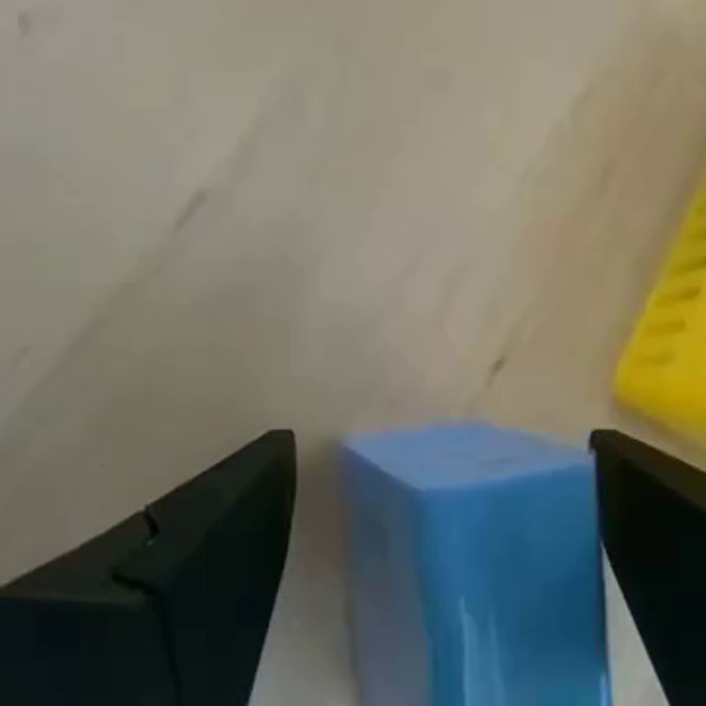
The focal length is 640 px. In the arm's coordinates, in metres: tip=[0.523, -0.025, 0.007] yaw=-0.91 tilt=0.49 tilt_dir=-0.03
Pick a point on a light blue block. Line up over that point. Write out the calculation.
Light blue block: pixel (473, 559)
Spot straight below the gripper: (452, 460)
Gap right in the picture: about -0.010 m (as if seen from straight overhead; perspective puts the point's pixel right of the landing spot)
Gap up in the picture: about -0.008 m
Picture right, in the arm's axes = (cos(yaw), sin(yaw)) = (cos(-0.91), sin(-0.91)) = (0.614, -0.790)
Picture up, in the arm's axes = (-sin(yaw), cos(yaw)) = (0.790, 0.614)
Move = gap right * picture right + gap up * picture up = -0.010 * (0.614, -0.790) + (-0.008) * (0.790, 0.614) = (-0.012, 0.003) m
Target = tip + move = (0.523, -0.025) + (-0.012, 0.003) = (0.511, -0.022) m
Distance to move = sqrt((-0.012)^2 + 0.003^2) = 0.012 m
Already lined up (within 0.02 m)? 0.012 < 0.02, so yes
